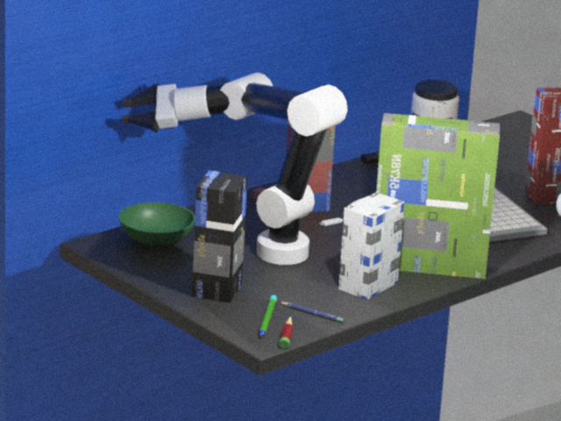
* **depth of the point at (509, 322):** 5.50 m.
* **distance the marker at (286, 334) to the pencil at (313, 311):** 0.12 m.
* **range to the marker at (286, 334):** 3.40 m.
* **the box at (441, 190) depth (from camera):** 3.62 m.
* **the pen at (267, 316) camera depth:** 3.47 m.
